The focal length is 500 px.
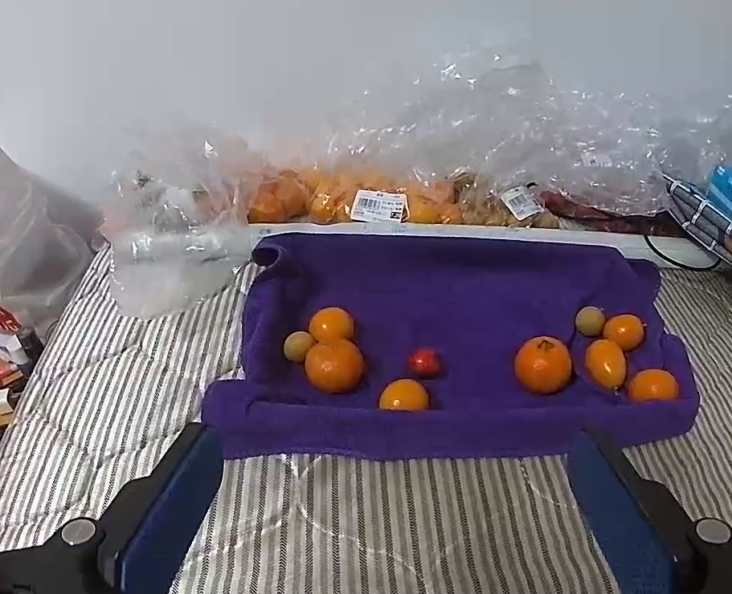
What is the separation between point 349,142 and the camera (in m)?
0.556

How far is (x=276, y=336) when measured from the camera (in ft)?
1.227

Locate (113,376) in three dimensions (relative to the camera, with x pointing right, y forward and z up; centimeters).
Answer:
(-21.1, 37.0, -6.5)

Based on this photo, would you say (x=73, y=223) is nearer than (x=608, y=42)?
No

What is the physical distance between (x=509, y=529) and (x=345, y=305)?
0.235m

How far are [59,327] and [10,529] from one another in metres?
0.216

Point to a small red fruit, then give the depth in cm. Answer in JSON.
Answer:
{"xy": [426, 361], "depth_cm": 35.6}

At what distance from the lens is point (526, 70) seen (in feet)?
1.767

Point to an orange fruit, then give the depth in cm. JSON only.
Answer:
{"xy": [405, 395], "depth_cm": 32.2}

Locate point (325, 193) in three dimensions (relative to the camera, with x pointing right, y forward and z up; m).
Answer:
(-0.047, 0.547, 0.117)

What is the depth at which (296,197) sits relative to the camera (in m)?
0.550

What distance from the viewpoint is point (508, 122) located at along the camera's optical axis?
54.3 cm

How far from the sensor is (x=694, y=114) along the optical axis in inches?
21.48

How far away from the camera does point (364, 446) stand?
0.311 meters

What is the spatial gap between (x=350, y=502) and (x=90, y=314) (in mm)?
314

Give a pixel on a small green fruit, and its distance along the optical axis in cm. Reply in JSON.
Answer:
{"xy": [296, 344], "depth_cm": 36.6}

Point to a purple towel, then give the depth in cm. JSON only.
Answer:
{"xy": [451, 286], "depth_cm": 45.4}

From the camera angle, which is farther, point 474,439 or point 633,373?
point 633,373

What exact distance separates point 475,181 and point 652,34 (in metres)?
0.330

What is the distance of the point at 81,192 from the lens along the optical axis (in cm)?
60.3
